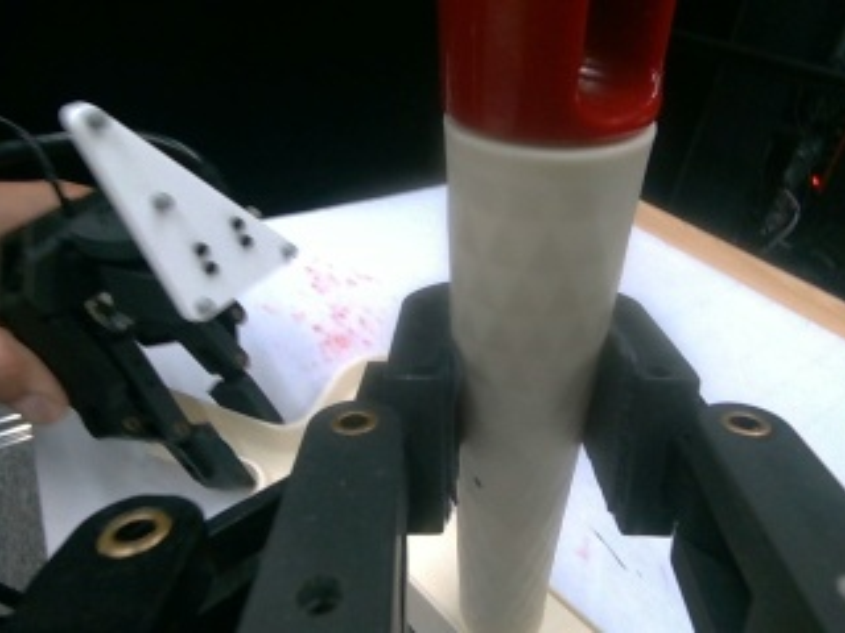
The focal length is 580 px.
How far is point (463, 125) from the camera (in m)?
0.063
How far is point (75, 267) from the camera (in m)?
0.200
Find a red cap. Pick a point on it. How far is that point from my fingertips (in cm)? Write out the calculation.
Where the fingertips would meet: pixel (514, 349), depth: about 11.2 cm
Red cap: pixel (553, 61), depth: about 5.5 cm
Forward = object depth - fingertip depth = 5.5 - 11.2 = -5.7 cm
Right of the fingertips: about -0.1 cm
Down from the fingertips: about -3.1 cm
Straight-line distance = sqrt(forward^2 + right^2 + down^2) = sqrt((-5.7)^2 + (-0.1)^2 + (-3.1)^2) = 6.5 cm
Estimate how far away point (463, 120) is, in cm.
6.2
